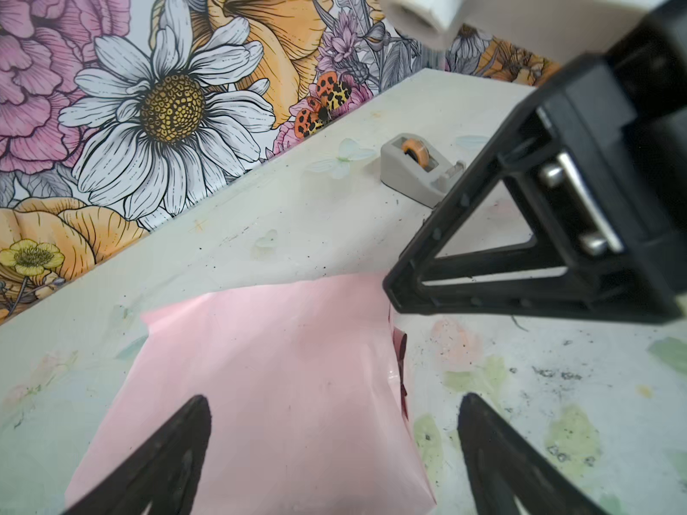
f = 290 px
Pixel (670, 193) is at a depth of 7 cm.
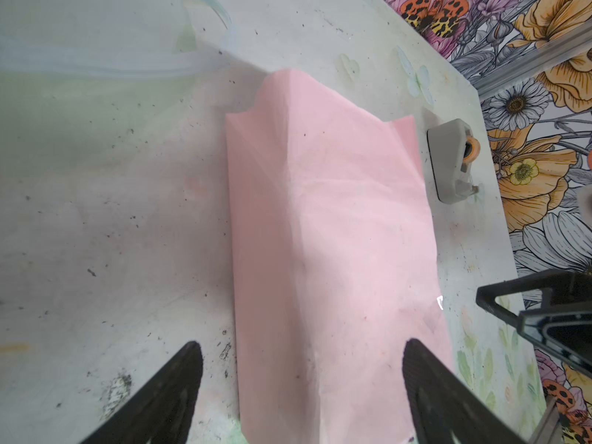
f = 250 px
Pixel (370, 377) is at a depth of 13 cm.
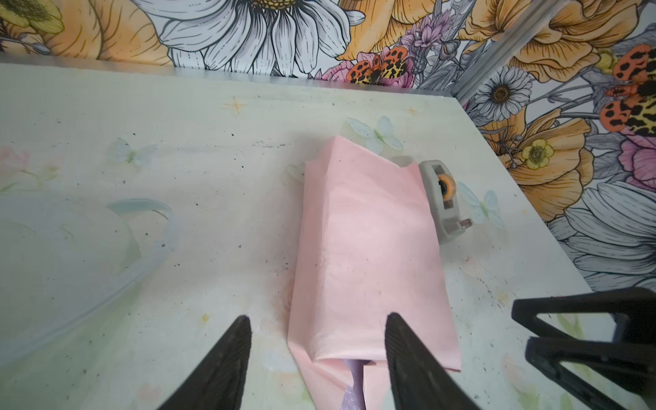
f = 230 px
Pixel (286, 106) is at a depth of 38 cm.
